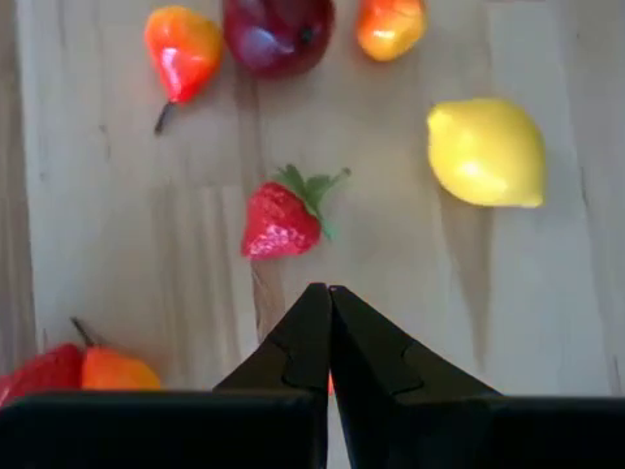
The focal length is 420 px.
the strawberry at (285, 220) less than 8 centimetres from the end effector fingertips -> Yes
